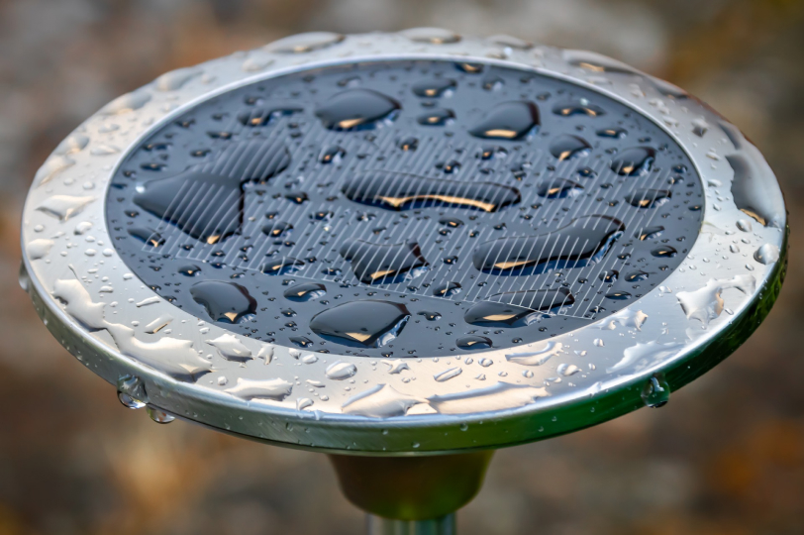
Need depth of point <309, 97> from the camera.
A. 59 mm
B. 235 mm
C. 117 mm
B
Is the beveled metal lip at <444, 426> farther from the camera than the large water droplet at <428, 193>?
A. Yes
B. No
B
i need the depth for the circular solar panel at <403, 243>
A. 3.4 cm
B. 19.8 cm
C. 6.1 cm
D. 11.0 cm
B
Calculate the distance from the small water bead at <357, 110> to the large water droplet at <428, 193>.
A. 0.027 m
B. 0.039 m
A
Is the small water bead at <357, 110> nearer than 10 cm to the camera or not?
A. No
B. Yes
A
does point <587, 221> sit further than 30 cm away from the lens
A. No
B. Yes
A
